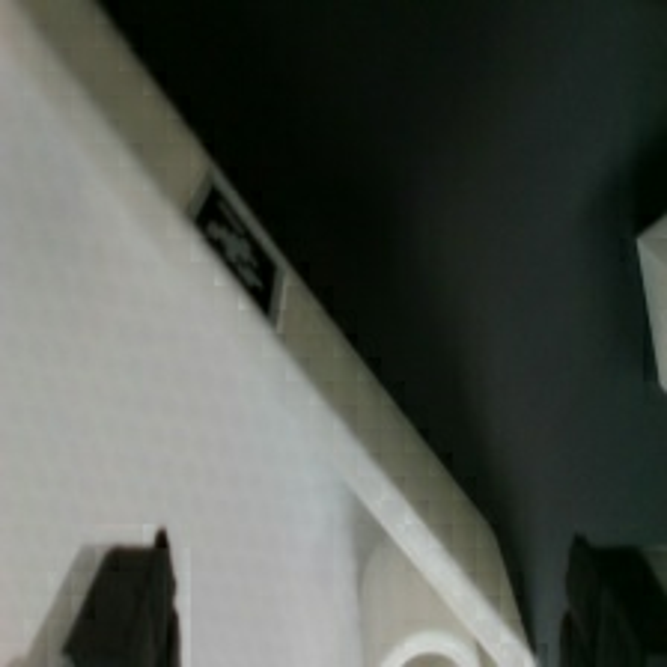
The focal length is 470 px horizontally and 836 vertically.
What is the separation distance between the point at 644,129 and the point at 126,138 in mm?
129

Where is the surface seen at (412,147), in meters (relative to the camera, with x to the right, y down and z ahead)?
(0.020, -0.027, 0.125)

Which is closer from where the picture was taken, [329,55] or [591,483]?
[329,55]

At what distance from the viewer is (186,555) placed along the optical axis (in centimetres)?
14.8

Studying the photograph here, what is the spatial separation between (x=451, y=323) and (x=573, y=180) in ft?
0.128

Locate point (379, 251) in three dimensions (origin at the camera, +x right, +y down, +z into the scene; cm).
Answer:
(1.2, -1.2, 13.1)

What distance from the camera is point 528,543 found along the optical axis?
0.155m

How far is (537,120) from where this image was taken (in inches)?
4.93

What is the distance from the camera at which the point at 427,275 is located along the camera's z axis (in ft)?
0.437

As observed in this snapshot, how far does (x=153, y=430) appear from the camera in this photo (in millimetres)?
138

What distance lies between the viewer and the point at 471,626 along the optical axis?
12.0 cm

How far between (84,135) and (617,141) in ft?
0.423

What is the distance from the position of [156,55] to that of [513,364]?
0.110 metres

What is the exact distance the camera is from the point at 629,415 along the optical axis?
0.146 metres

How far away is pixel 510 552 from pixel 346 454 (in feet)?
0.258

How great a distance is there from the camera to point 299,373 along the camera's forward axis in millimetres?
101

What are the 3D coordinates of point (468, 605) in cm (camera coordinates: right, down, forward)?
(3.3, 3.9, 11.9)

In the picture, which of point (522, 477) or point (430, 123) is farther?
point (522, 477)

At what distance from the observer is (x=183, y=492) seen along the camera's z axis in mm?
143

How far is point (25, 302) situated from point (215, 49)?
6.5cm

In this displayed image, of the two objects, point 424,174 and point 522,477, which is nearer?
point 424,174
